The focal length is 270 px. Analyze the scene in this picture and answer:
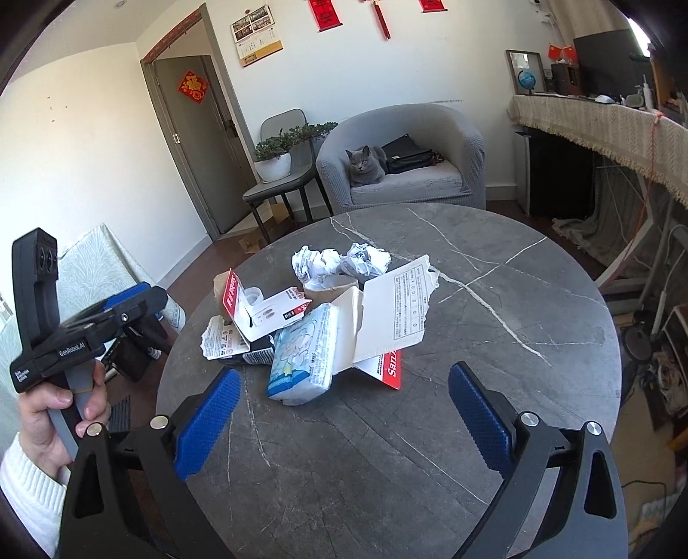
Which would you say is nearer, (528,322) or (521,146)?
(528,322)

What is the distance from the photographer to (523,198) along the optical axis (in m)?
1.225

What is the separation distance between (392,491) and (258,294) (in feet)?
0.838

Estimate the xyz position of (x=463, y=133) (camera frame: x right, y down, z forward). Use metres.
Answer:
(0.466, -0.609, 0.817)

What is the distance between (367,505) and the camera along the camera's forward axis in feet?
0.375

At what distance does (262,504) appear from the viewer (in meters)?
0.124

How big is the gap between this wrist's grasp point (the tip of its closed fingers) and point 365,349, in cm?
3.2

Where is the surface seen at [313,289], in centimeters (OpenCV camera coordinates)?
(-2.8, 0.0, 24.9)

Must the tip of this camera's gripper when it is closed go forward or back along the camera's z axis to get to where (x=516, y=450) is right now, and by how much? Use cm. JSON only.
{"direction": "back", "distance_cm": 7.4}

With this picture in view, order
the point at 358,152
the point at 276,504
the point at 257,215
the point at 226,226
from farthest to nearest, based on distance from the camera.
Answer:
the point at 226,226
the point at 257,215
the point at 358,152
the point at 276,504

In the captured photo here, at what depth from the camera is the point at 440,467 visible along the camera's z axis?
121mm

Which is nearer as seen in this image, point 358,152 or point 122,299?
point 122,299

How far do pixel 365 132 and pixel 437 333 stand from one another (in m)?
1.379

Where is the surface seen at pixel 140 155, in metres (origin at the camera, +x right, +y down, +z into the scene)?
(-1.675, -1.113, 1.478)

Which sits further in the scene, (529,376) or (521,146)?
(521,146)

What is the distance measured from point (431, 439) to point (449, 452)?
0.58 inches

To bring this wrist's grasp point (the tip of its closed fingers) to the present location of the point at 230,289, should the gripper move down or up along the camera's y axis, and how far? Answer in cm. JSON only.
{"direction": "up", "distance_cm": 3.7}

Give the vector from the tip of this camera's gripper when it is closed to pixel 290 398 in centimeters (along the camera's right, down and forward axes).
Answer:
(-3.7, 3.9, 4.0)

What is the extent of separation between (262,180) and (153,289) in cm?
156.8

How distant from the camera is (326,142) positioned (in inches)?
42.57

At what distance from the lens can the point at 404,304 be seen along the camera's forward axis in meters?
0.165

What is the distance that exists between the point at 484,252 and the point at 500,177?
1.527m

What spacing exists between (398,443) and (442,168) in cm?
114.4

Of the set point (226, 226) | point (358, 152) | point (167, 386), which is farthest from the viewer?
point (226, 226)

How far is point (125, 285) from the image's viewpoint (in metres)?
0.544

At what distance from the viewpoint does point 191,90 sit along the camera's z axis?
170.8 cm

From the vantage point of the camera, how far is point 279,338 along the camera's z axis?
0.215 m
